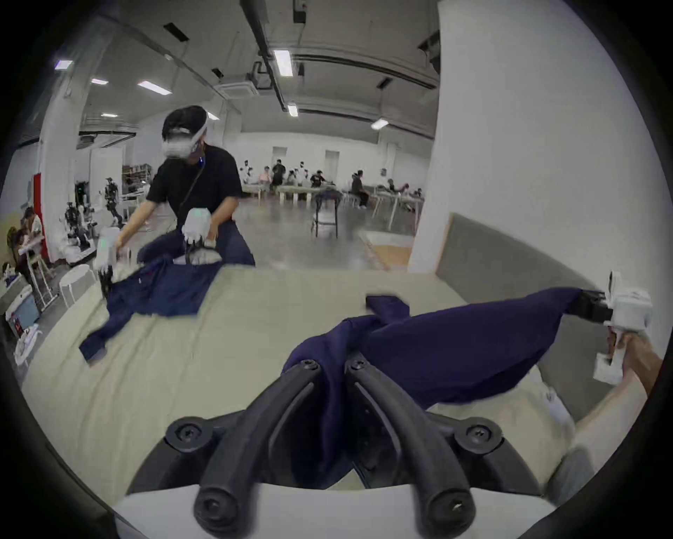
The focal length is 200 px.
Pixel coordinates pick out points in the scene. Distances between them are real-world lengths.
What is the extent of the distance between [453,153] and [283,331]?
53.07 inches

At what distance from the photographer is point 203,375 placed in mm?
354

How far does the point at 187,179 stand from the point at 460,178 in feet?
5.365

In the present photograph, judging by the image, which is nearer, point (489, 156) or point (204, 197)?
point (489, 156)

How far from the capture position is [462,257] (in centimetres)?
86.1

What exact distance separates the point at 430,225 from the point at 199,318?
4.636 feet

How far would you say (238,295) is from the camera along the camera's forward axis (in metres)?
0.657

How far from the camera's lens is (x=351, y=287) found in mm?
815

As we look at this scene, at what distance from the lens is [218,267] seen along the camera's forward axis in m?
0.820

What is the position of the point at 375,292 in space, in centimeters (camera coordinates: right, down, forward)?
(15.9, 8.9, 80.0)

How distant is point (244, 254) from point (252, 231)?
2.337 m

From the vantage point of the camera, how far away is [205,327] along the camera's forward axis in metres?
0.492

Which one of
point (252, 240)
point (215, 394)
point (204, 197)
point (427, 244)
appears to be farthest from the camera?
point (252, 240)

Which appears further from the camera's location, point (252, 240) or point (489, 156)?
point (252, 240)

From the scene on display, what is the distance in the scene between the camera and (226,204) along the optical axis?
39.77 inches

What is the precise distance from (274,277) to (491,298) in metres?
0.936

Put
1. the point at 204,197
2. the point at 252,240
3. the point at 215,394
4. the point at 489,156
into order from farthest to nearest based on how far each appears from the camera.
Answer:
1. the point at 252,240
2. the point at 204,197
3. the point at 489,156
4. the point at 215,394

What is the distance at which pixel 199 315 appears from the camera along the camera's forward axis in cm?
53.0

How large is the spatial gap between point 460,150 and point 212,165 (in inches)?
58.53

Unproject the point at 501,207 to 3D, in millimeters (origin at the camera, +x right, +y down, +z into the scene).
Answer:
(777, -298, 702)

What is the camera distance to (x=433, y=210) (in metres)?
1.258

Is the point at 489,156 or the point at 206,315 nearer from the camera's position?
the point at 206,315

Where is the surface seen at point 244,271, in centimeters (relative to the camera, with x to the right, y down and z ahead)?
(-41.3, 0.7, 82.8)
